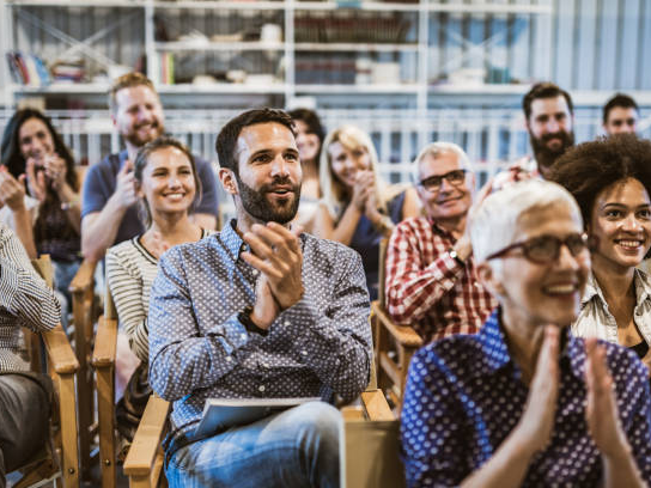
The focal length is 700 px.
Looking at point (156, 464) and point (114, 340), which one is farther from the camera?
point (114, 340)

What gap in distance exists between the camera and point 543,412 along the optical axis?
1007 mm

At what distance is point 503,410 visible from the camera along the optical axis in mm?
1128

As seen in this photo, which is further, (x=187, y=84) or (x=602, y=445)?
(x=187, y=84)

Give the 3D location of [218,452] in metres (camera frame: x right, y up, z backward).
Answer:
(-0.23, -0.44, -1.49)

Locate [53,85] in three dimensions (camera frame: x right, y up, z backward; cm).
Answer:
(-251, 146, -651)

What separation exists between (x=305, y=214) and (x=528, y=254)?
2426mm

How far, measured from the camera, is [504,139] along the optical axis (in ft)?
24.7

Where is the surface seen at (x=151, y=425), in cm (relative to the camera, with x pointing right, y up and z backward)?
(-40, -41, -161)

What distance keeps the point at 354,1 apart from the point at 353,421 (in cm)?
609

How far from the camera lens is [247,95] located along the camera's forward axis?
7.23 metres

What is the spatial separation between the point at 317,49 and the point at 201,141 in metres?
1.48

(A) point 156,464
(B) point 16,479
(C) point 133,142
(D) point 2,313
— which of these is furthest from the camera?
(C) point 133,142

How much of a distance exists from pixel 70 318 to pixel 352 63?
4.53m

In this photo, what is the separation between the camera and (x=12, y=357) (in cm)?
202

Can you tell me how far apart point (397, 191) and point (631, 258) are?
1.76 meters

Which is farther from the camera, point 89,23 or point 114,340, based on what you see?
point 89,23

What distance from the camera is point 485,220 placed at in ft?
3.74

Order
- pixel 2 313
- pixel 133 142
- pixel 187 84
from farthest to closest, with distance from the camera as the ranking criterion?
pixel 187 84 → pixel 133 142 → pixel 2 313

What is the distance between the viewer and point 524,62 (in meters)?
7.44

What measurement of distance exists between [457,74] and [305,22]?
161cm

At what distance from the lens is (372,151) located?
335 cm

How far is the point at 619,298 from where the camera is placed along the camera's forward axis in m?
1.80
